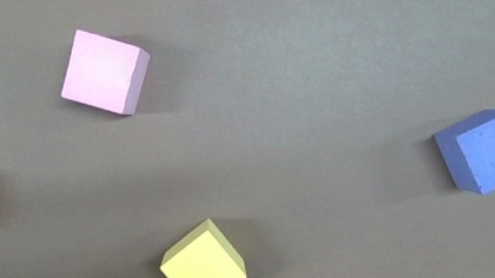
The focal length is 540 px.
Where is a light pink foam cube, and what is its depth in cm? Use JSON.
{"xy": [105, 68], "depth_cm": 47.8}
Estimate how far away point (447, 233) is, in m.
0.562
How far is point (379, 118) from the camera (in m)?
0.542
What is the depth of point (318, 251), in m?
0.568
